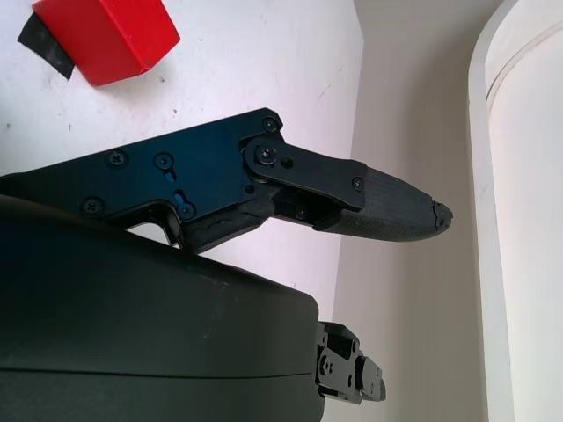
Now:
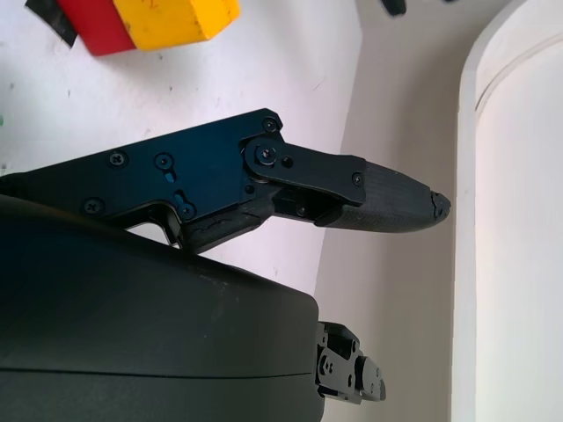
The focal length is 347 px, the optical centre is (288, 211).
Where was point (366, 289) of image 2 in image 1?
[387, 296]
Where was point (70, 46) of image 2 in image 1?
[68, 78]
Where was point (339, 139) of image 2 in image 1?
[347, 148]
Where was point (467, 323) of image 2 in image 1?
[497, 326]
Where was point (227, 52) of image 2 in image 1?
[230, 67]
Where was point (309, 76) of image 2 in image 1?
[314, 82]
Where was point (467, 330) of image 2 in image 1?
[497, 334]
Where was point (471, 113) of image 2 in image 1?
[481, 107]
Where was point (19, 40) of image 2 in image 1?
[14, 77]
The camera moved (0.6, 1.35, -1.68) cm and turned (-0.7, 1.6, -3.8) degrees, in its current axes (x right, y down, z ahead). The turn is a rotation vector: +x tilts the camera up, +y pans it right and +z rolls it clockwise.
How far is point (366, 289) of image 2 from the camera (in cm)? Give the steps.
In image 1: (387, 296)
Lens distortion: small
Corrected for the turn = (387, 296) rotated by (0.7, -1.6, 3.8) degrees = (371, 297)
Parallax in y = 297 − 289 = 8 px, too small to triangulate
Depth by eye ≈ 78.2 cm
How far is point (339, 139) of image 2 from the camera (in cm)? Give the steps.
In image 1: (347, 148)
Lens distortion: small
Corrected for the turn = (347, 148) rotated by (0.7, -1.6, 3.8) degrees = (341, 148)
Parallax in y = 148 − 139 = 9 px, too small to triangulate
Depth by eye ≈ 85.1 cm
